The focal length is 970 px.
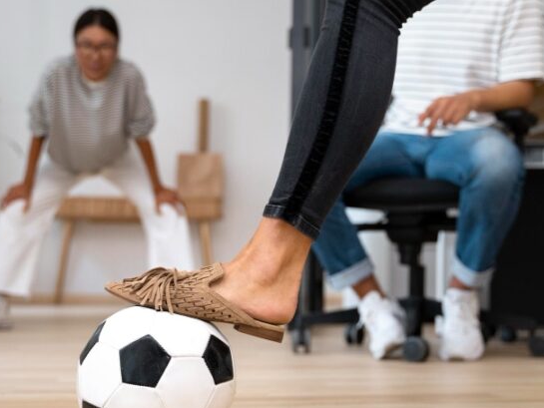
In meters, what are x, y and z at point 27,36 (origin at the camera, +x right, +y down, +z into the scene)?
(-1.58, -1.08, 6.21)

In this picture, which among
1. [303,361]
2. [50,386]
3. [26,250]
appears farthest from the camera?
[26,250]

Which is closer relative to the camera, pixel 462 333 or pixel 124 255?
pixel 462 333

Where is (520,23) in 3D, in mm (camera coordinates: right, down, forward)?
(676, -492, 2649)

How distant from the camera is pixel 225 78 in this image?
6.32 meters

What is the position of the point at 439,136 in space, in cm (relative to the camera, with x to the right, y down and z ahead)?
(45, -18, 261)

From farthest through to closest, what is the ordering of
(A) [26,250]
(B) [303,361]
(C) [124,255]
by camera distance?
1. (C) [124,255]
2. (A) [26,250]
3. (B) [303,361]

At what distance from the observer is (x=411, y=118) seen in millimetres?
2658

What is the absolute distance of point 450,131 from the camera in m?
2.61

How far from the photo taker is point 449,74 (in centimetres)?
267

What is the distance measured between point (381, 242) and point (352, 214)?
0.66 ft

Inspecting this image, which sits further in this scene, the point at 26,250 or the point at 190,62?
the point at 190,62

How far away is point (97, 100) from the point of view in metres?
3.77

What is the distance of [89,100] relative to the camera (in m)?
3.78

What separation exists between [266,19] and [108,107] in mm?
2804

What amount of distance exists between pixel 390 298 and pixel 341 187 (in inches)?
68.1

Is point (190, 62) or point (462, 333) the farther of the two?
point (190, 62)

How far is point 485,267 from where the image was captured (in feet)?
8.32

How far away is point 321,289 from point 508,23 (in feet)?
3.76

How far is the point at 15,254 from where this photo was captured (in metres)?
3.66

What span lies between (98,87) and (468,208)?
5.95ft

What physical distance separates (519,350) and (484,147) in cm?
74

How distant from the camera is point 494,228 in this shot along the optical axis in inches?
98.6
